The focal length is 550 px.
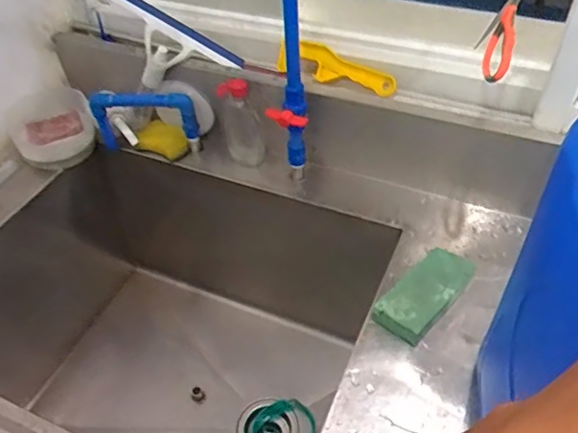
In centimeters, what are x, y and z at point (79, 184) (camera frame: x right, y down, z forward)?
(-40.3, -6.2, 104.8)

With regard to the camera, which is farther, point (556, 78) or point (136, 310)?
point (136, 310)

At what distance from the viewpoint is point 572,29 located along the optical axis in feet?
2.255

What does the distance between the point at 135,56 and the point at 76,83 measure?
0.202m

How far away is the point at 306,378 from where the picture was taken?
107.0 centimetres

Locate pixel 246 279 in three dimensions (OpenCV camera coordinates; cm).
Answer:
(-10.9, 16.2, 141.5)

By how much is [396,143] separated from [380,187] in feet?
0.289

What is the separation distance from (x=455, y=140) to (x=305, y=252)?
24.92 inches

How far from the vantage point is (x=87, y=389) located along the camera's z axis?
3.539 feet

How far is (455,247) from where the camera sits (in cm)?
82.6

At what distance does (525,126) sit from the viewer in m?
0.794

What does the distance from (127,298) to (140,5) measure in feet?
2.039

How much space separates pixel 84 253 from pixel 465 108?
86.1 cm

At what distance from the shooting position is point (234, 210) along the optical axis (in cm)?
123.5

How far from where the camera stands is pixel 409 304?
715 millimetres

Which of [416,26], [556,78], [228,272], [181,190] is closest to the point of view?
[556,78]

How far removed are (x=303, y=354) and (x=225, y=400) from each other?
176mm

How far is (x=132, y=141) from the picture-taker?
3.292 ft

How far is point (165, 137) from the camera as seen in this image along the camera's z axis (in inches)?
39.36

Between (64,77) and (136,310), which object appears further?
(136,310)

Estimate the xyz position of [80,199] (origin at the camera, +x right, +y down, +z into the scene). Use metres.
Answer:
(-0.418, -0.034, 1.097)

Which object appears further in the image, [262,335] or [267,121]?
[262,335]

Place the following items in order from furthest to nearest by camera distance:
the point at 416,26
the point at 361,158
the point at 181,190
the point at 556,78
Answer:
the point at 181,190 > the point at 416,26 > the point at 361,158 > the point at 556,78
